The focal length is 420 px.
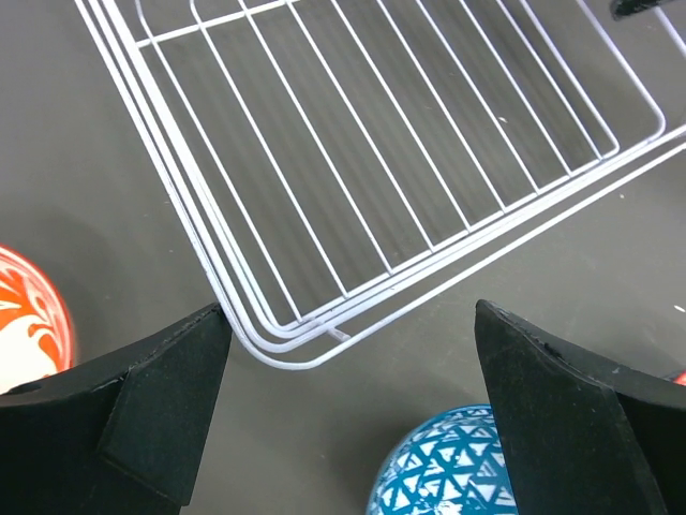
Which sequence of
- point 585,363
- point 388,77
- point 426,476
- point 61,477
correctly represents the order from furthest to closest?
1. point 388,77
2. point 426,476
3. point 585,363
4. point 61,477

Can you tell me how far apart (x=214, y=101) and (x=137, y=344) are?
0.710ft

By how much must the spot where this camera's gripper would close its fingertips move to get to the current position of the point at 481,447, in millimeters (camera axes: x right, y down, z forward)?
(58, 65, 34)

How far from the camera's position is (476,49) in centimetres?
32.1

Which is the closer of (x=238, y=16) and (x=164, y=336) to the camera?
(x=164, y=336)

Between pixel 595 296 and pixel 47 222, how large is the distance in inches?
13.94

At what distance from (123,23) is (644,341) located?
1.362ft

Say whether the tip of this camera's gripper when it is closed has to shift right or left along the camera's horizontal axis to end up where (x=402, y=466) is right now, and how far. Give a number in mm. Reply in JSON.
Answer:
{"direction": "right", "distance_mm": 23}

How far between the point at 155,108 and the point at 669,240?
1.233ft

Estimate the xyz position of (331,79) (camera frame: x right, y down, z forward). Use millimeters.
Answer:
(-12, -125, 293)

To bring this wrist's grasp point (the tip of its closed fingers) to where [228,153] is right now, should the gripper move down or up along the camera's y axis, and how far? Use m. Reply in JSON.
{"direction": "up", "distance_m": 0.086}

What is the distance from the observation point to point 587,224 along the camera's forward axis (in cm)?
30.2

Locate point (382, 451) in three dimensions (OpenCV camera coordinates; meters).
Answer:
(0.020, 0.112, 0.242)

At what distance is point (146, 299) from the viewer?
240mm

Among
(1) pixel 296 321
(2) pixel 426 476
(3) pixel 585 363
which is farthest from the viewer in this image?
(1) pixel 296 321

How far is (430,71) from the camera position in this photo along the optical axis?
12.18 inches

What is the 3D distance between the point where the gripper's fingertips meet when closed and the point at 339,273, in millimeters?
114

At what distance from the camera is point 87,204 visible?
0.25m

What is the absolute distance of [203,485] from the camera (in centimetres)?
22.3

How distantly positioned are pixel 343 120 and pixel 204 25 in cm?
11.4

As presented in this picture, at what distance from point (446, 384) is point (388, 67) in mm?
224

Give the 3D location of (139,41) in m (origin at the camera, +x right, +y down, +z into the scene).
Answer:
(-0.138, -0.144, 0.274)

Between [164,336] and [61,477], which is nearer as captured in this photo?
[61,477]

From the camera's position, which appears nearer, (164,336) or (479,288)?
(164,336)

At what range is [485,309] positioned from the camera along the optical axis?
0.14m

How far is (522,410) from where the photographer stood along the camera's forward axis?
0.350ft

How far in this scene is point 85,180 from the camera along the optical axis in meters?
0.25
